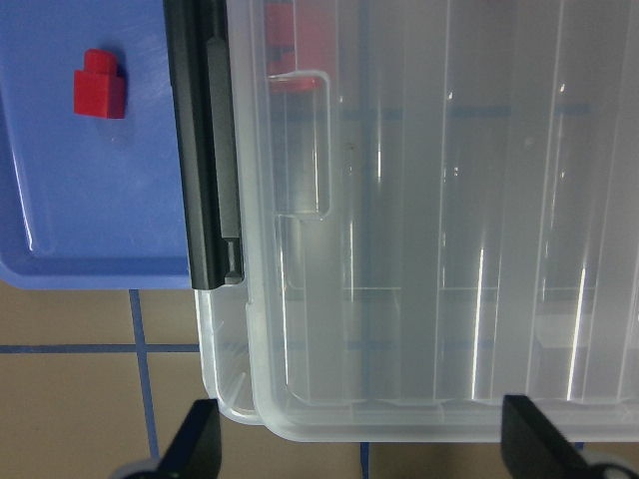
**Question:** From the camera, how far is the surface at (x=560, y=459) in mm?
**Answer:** ~109mm

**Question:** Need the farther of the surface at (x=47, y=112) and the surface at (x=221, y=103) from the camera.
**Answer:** the surface at (x=47, y=112)

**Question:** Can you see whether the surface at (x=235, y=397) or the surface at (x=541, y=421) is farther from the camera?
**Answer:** the surface at (x=235, y=397)

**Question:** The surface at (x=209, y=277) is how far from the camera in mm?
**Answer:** ~283mm

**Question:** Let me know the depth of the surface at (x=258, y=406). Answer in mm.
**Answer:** ~302mm

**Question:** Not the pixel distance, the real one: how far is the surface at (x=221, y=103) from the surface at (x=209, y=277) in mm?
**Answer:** ~103mm

